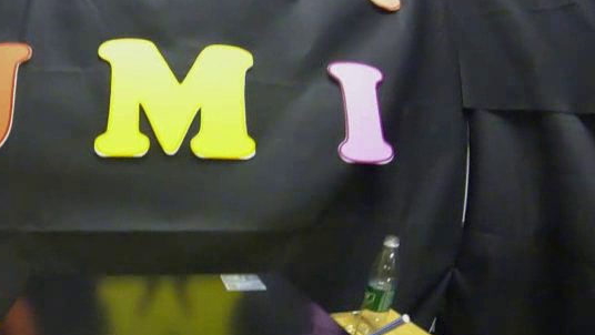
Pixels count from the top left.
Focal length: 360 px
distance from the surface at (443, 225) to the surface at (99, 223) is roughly eight hundred forty millimetres
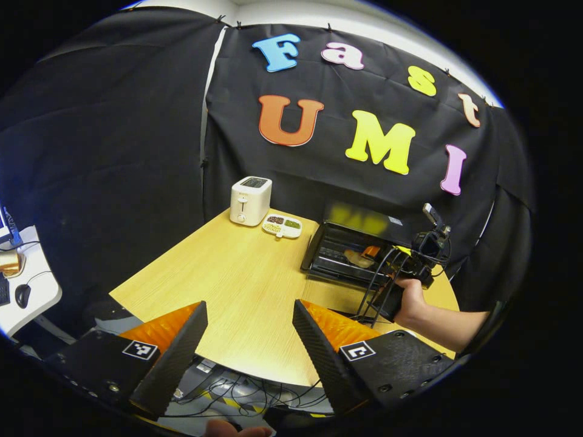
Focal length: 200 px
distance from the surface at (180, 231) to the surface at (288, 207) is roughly five hundred ninety-six millimetres
